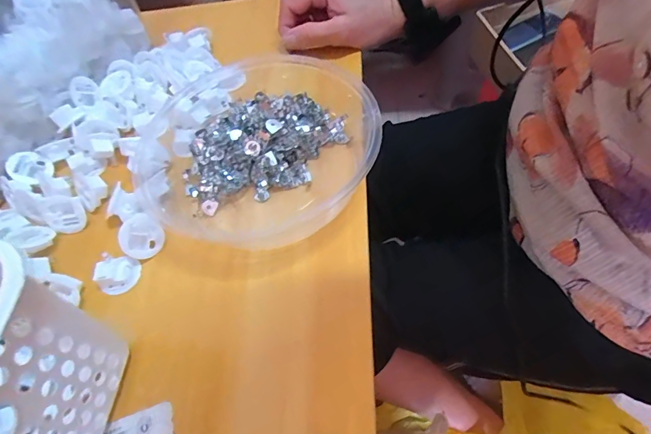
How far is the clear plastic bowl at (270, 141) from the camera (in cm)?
33.0
